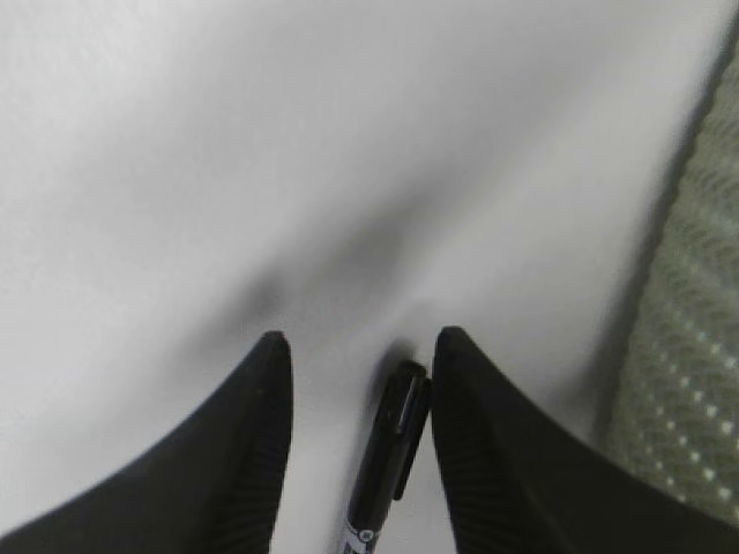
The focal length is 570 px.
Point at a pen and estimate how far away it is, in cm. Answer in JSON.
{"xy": [398, 424], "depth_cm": 14.3}
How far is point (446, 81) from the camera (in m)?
0.12
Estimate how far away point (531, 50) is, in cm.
11.7
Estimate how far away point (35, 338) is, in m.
0.13
